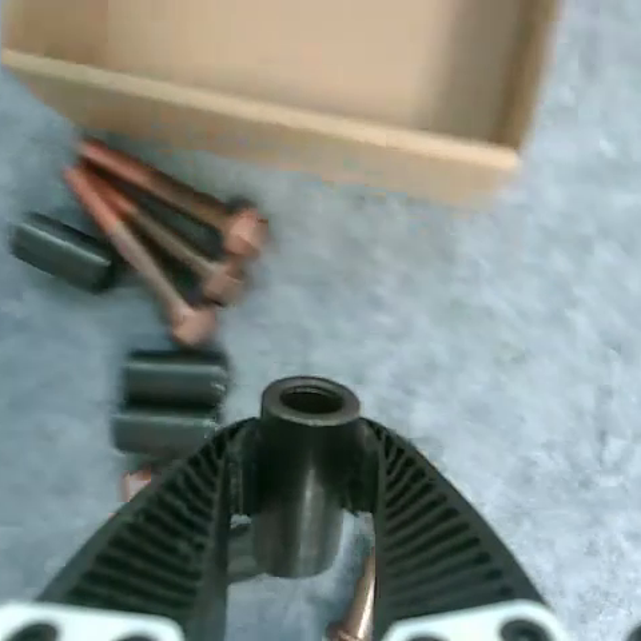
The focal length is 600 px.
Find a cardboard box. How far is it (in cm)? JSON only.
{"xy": [294, 126], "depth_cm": 16.8}
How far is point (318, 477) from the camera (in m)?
0.115
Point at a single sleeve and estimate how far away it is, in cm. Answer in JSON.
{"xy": [62, 251], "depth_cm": 20.6}
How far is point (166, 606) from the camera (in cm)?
7.9
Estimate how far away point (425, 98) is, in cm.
21.3
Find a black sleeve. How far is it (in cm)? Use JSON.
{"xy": [305, 497], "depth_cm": 11.6}
